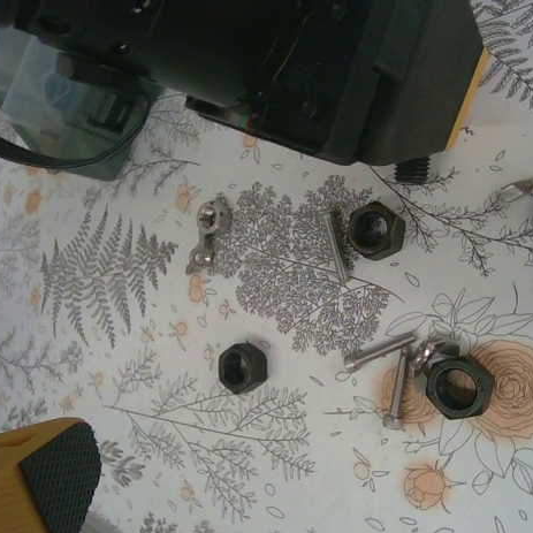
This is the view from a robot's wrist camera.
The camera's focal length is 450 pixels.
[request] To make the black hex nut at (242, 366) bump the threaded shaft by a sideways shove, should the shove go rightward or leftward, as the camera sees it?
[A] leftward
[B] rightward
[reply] B
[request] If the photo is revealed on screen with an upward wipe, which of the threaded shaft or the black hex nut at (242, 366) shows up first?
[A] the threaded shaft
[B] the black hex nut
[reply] B
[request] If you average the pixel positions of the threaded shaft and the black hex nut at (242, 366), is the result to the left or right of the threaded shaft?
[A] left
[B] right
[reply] A
